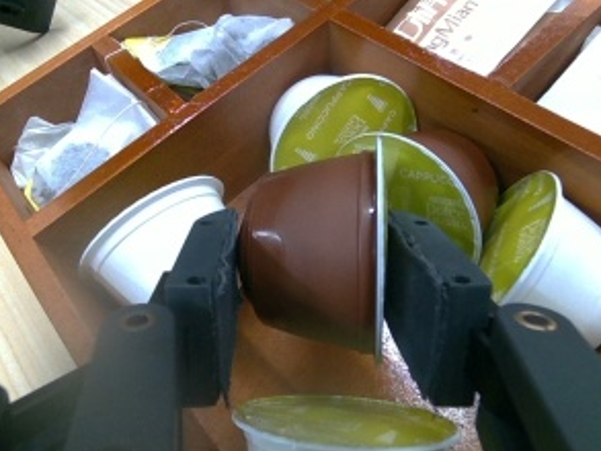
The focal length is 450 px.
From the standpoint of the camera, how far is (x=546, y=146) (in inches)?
4.80

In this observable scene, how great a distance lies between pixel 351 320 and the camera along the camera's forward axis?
0.09 meters

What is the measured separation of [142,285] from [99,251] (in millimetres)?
16

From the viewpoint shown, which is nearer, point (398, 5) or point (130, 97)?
point (130, 97)

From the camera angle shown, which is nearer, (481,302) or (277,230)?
(481,302)

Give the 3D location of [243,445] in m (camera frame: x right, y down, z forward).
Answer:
(-0.018, 0.068, 0.137)

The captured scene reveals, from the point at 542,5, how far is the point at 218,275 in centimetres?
14.8

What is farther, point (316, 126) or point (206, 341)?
point (316, 126)

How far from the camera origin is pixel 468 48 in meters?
0.16

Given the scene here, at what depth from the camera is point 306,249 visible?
90 millimetres

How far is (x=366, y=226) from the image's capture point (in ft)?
0.28

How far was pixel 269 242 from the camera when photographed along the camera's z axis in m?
0.09

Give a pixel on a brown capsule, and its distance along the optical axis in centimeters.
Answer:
(310, 255), 8.9 centimeters

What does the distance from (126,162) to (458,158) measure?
9.6 cm

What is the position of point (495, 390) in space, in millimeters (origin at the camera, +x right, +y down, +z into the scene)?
(30, 25, 70)

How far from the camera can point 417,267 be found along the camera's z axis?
8.2 cm

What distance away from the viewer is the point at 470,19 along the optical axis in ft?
0.54

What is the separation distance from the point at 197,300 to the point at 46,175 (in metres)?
0.12
